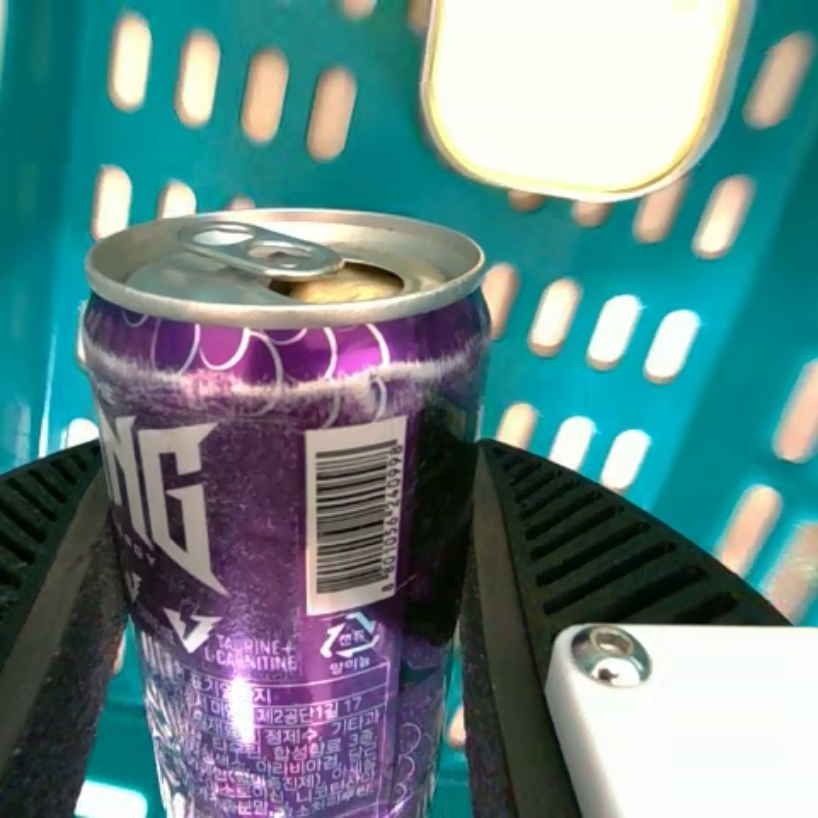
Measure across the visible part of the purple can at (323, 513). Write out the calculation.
Actual span: about 5.2 cm
Edges: (113, 513), (469, 513)
Span in the image = 469 - 113 = 356 px
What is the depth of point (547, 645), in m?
0.076
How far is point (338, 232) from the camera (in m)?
0.117
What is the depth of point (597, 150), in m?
0.127
